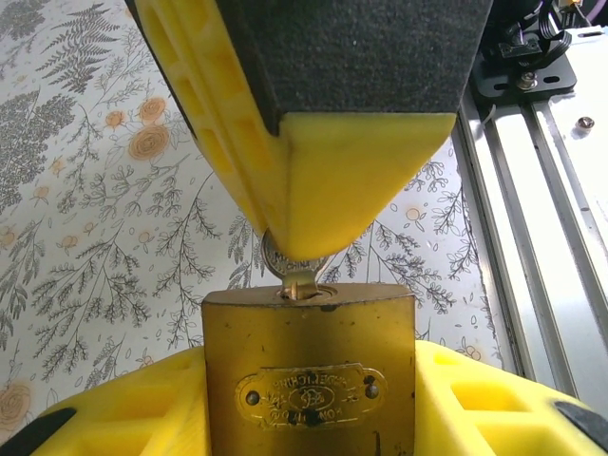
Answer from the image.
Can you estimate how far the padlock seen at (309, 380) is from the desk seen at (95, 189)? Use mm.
311
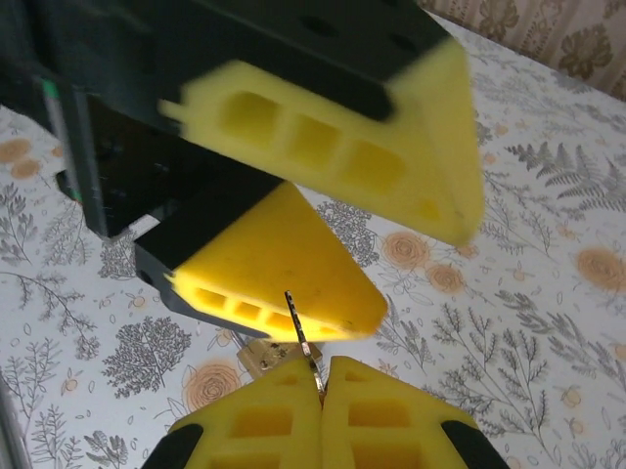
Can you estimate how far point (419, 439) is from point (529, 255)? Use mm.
332
